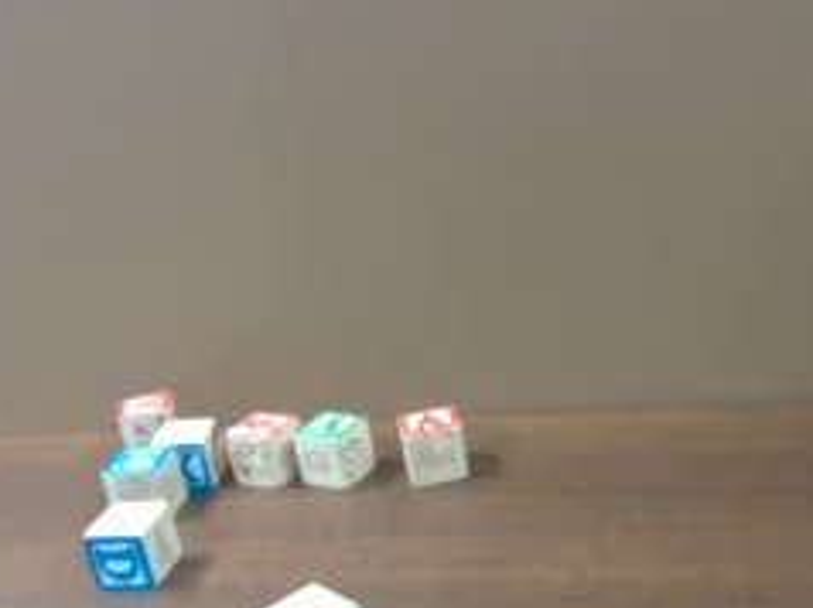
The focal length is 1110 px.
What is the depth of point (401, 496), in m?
0.572
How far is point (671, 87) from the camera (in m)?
0.569
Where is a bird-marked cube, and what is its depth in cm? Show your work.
Pixel: (131, 541)
Opposite edges: (87, 546), (179, 546)
Apparent size = 179 - 87 = 92 px
Physical size ≈ 4.0 cm
Distance from the camera = focal length × physical size / apparent size = 1110 × 4.0 / 92 = 48.3 cm
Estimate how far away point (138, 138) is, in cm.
61.4
